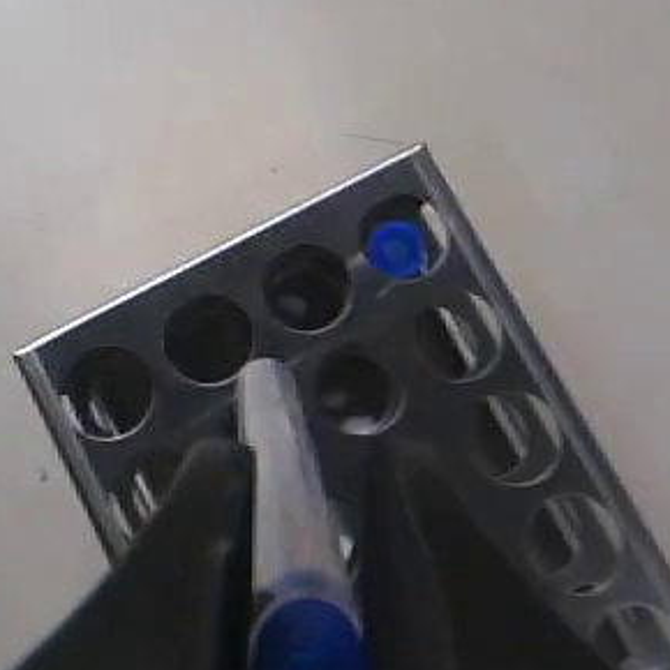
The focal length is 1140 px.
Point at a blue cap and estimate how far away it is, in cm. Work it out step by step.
Position in the image: (396, 243)
Edges: (366, 249), (426, 249)
Size in pixels = 426 - 366 = 60 px
Real size ≈ 1.4 cm
Distance = focal length × real size / size in pixels = 1140 × 1.4 / 60 = 26.6 cm
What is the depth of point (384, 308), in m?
0.264
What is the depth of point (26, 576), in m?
0.332
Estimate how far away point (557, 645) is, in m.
0.080
